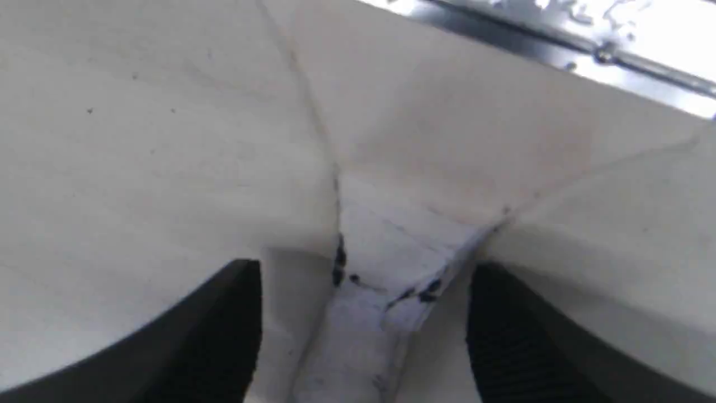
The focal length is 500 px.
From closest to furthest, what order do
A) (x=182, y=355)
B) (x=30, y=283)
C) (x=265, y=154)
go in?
(x=182, y=355) < (x=265, y=154) < (x=30, y=283)

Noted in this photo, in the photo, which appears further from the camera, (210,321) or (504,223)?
(504,223)

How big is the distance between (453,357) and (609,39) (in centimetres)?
8.0

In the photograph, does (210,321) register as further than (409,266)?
No

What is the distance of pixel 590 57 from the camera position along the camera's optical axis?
0.101 m

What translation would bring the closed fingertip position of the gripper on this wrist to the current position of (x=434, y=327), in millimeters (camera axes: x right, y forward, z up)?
(17, 2, -7)

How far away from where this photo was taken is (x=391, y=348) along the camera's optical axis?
0.116 meters

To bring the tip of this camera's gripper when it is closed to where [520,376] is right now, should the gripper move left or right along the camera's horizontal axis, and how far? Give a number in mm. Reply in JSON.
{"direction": "right", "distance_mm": 27}

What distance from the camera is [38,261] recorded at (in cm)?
14.3

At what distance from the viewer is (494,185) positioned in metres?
0.111

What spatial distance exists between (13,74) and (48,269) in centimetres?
5.4

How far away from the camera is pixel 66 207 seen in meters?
0.136

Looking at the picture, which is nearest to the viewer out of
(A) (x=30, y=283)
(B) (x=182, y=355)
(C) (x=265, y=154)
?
(B) (x=182, y=355)

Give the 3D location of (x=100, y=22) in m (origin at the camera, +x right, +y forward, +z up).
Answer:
(-0.061, 0.120, 0.040)

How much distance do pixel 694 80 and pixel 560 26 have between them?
0.028 metres

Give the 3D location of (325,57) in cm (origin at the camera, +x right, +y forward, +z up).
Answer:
(-0.7, 11.1, 2.9)

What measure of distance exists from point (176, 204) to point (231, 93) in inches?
1.30

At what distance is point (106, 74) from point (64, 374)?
8.0 cm

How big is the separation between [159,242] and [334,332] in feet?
0.175

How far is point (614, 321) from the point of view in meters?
0.114

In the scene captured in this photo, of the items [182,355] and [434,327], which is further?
[434,327]

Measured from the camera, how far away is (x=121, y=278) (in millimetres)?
138

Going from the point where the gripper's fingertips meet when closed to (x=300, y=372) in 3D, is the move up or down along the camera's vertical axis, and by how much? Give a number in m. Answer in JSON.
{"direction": "down", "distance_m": 0.020}

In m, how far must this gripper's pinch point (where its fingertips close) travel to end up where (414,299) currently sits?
0.015

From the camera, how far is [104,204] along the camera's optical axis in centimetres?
13.3

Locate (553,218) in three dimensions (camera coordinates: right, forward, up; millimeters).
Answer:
(43, 110, -6)

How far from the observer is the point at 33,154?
13.4cm
